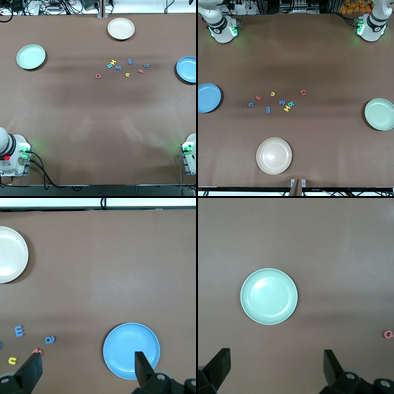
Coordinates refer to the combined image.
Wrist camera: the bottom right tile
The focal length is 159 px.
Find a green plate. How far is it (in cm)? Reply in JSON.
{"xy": [269, 296], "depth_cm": 57.5}
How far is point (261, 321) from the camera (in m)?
0.57
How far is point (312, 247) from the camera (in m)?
0.57
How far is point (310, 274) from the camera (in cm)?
58.1
